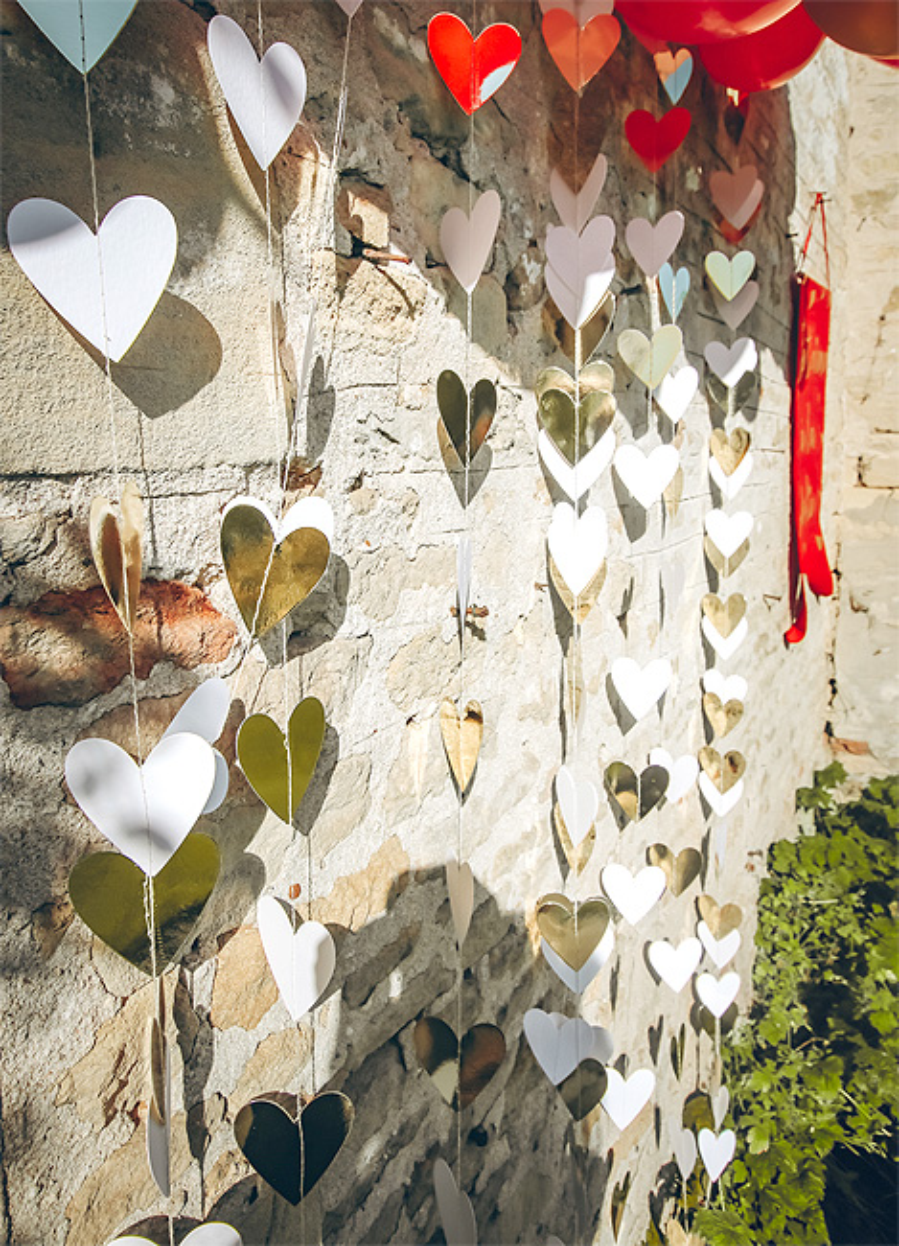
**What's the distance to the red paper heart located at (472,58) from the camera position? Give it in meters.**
0.758 m

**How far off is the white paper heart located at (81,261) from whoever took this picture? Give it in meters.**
0.523 m

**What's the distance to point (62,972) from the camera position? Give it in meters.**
0.570 m

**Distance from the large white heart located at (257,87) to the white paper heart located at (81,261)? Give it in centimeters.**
15.9 cm

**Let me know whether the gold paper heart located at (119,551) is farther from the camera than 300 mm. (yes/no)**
yes

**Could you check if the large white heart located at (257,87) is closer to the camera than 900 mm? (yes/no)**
yes

